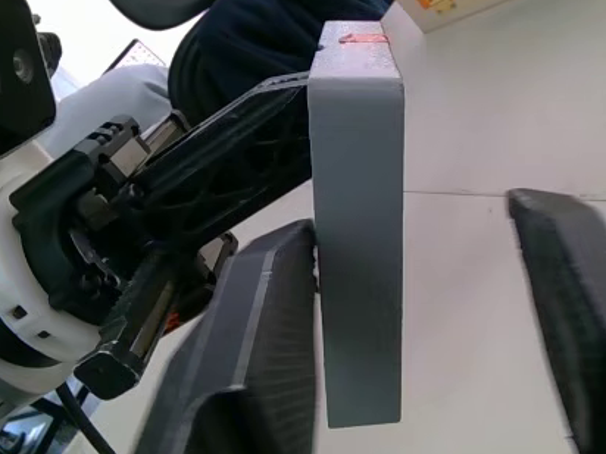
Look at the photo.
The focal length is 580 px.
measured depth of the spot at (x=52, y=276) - 16.4 cm
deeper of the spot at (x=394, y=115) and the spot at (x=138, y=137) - the spot at (x=138, y=137)
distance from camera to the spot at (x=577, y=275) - 6.6 cm
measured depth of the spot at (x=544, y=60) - 41.0 cm
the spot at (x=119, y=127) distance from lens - 17.7 cm
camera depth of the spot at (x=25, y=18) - 16.9 cm
